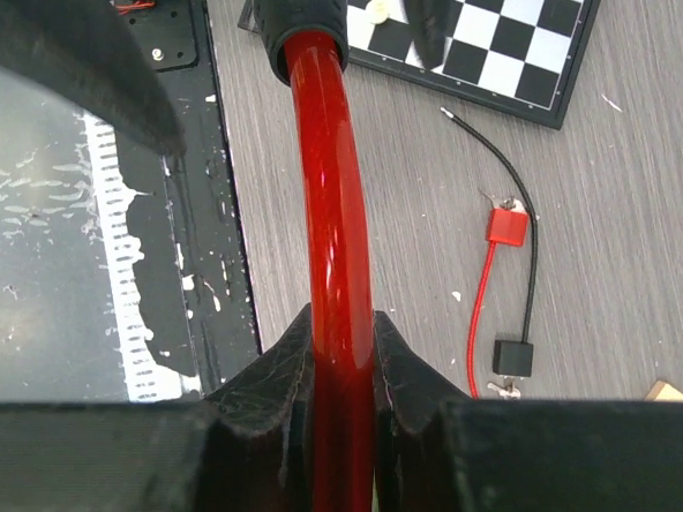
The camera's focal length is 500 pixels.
1. The point at (304, 113) vs the point at (104, 165): is the first one farther from the camera? Return JSON.
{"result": false}
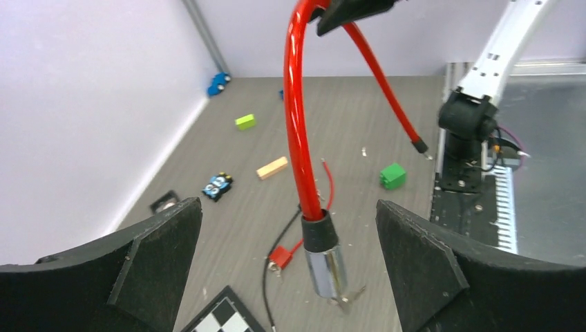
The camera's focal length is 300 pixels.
2. The point at (259, 201) vs the point at (563, 259): is the first one farther from the camera? Return JSON.
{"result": true}
